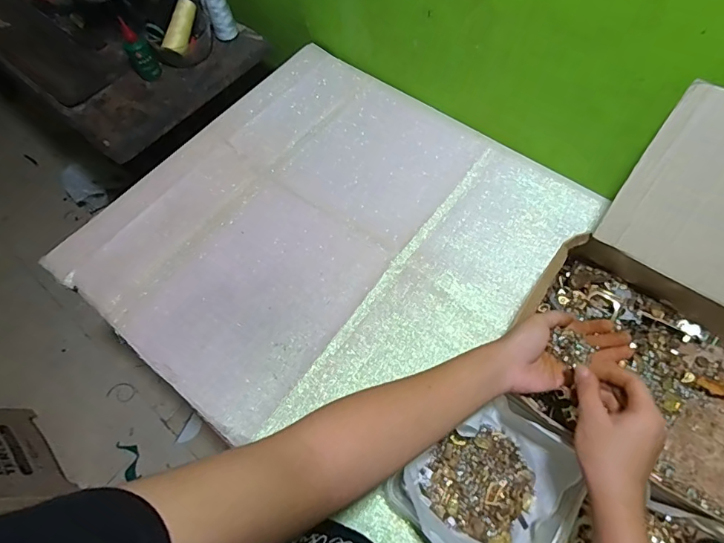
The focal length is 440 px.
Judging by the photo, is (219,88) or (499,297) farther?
(219,88)

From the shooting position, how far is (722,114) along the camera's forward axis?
0.44 metres

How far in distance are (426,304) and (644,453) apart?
11.95 inches

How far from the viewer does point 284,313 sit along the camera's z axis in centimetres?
62.2

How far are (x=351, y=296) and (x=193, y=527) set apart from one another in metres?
0.41

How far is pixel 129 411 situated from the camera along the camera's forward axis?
1.35 m

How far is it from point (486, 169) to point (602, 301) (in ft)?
0.88

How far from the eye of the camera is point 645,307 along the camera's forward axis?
1.816ft

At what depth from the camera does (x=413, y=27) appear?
666 millimetres

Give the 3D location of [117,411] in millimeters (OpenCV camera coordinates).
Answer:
(-735, 412, 1353)

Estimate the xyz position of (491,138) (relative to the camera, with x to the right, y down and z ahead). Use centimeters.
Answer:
(22.3, -23.1, 73.4)

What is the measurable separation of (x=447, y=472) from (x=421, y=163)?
0.46 metres

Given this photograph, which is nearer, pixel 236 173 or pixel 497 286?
pixel 497 286

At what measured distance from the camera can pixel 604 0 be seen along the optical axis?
0.45 metres

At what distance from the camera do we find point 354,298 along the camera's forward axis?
2.051ft

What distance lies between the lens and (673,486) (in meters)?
0.50

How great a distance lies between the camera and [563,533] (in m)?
0.45

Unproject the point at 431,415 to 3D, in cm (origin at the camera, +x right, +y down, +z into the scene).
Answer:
(6.0, 12.2, 39.0)

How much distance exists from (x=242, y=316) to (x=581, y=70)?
558 millimetres

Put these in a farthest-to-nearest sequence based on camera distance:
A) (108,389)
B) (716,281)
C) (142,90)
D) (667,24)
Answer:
(108,389) → (142,90) → (716,281) → (667,24)

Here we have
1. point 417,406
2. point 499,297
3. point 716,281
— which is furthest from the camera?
point 499,297

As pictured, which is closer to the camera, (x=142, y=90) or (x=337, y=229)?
(x=337, y=229)

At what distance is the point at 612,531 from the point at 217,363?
0.46 m
